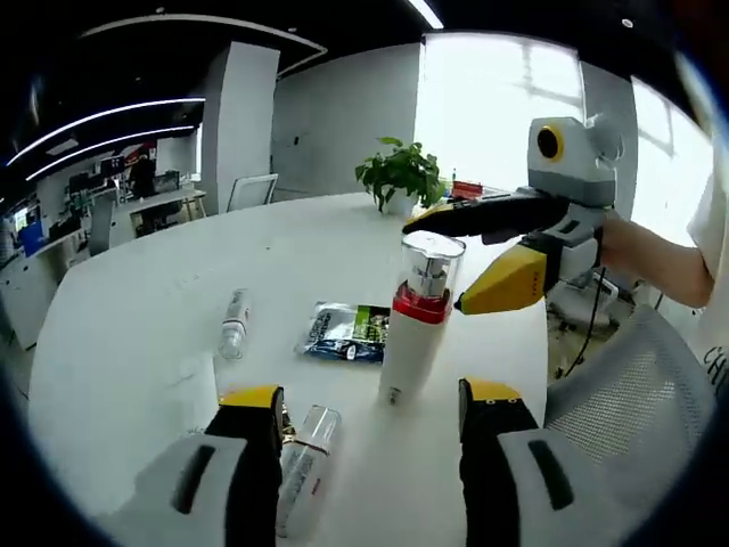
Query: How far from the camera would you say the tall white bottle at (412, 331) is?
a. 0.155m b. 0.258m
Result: a
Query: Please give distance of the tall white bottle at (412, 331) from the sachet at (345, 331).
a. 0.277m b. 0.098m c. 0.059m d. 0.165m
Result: d
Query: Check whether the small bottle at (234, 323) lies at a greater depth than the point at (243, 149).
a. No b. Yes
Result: a
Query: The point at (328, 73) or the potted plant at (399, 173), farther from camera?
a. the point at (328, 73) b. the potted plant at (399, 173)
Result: a
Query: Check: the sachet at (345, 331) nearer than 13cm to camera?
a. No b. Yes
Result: a
